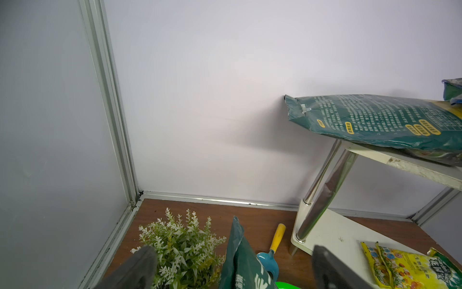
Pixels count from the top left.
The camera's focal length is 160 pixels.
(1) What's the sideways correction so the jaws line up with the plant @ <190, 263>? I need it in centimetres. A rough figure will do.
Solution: 6cm to the left
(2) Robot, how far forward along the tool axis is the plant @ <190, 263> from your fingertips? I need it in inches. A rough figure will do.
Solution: 3in
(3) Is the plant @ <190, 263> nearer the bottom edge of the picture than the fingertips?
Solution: yes
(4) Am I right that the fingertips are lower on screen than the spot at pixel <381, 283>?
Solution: no
